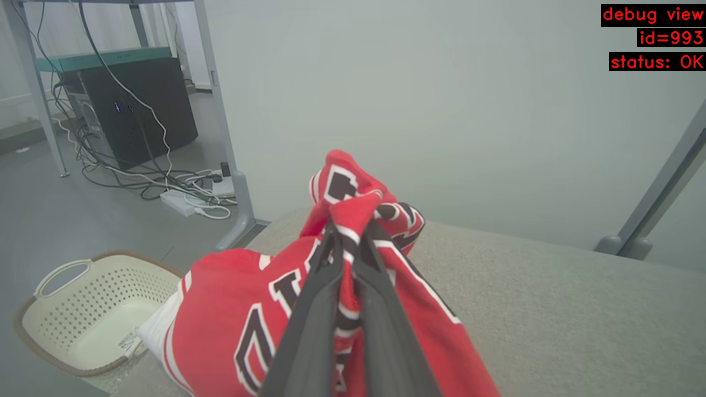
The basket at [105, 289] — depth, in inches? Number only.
24.7
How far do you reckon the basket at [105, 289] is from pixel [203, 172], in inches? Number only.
32.3
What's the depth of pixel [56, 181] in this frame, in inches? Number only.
46.8
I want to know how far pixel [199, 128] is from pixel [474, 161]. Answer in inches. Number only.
77.3
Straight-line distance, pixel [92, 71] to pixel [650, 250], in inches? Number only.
76.8
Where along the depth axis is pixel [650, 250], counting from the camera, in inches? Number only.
23.0
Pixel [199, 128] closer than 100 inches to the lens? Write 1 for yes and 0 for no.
1
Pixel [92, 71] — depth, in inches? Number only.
42.1
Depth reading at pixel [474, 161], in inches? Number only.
23.2
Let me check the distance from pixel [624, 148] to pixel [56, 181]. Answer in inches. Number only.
79.6
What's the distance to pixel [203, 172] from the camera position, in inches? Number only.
52.7
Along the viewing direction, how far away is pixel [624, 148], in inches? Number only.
19.5
